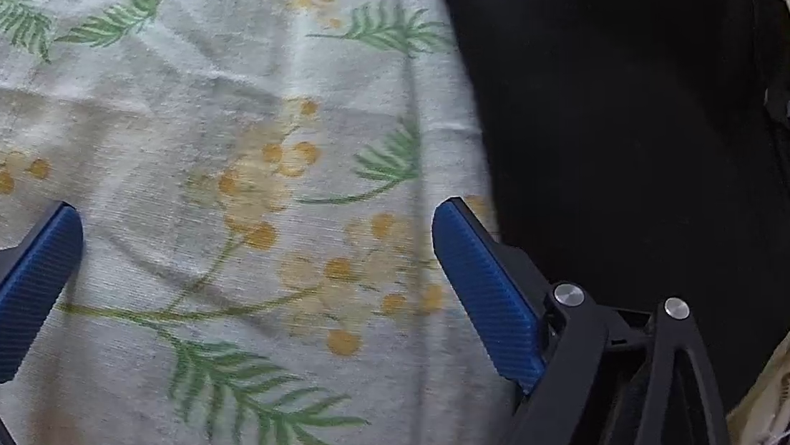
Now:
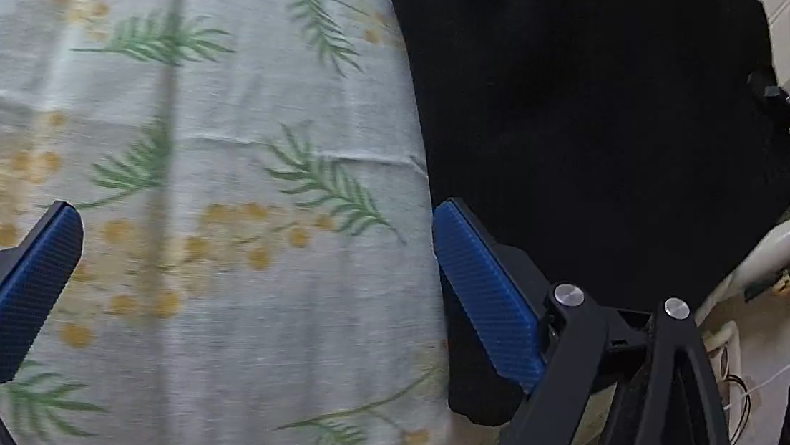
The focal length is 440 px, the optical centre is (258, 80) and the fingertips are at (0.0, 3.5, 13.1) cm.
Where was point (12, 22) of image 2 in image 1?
[237, 3]
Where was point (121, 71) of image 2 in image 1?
[364, 59]
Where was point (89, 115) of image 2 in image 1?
[342, 103]
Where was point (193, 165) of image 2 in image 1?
[444, 156]
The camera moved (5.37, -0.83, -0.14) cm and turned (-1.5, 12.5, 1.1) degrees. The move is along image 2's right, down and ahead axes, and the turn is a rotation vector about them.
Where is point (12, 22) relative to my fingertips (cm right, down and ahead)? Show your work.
In image 1: (237, 3)
Lens distortion: too large to triangulate
Depth by eye ≈ 15.1 cm
Right of the camera ≈ -9.5 cm
Down from the camera ≈ -2.2 cm
Offset = (right, down, depth) − fingertips = (-9.5, -2.2, 15.1) − (0.0, 3.5, 13.1) = (-9.5, -5.7, 2.0) cm
Would closing now pinch that exact spot? no
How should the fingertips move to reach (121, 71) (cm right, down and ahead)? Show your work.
In image 1: (364, 59)
Lens distortion: small
Without the rotation = (364, 59) rotated by (1.5, -12.5, -1.1) degrees = (266, 47)
Disparity in x = 266 − 121 = 145 px
Pixels from centre = 266 − 258 = 8 px
Depth = (focal length × move right − pixels from centre × move ahead) / disparity = (440 × 5.37 − 8 × (-0.14)) / 145 = (2362.8 − (-1.12)) / 145 = 2363.92 / 145 = 16.3 cm
Right of the camera = (x − centre x) × depth / focal length = (121 − 258) × 16.3 / 440 = -5.1 cm
Down from the camera = (y − centre y) × depth / focal length = (71 − 80) × 16.3 / 440 = -0.3 cm
Offset = (right, down, depth) − fingertips = (-5.1, -0.3, 16.3) − (0.0, 3.5, 13.1) = (-5.1, -3.8, 3.2) cm
Would closing now pinch that exact spot? no
